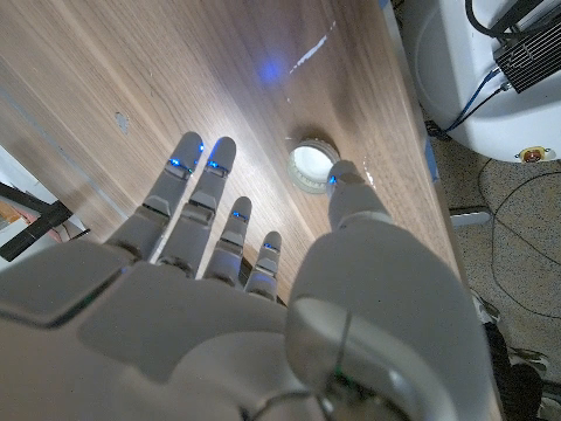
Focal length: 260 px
### Find the distance between the point at (414, 45) and the cap at (310, 164). Round it.
About 57 centimetres, straight-line.

### Depth check: which is nearer the camera, the cap at (310, 164) or the point at (483, 247)?
The cap at (310, 164), I think.

### Along the viewing direction, how far away is the point at (519, 316)? Round it.
I'd say 133 centimetres.

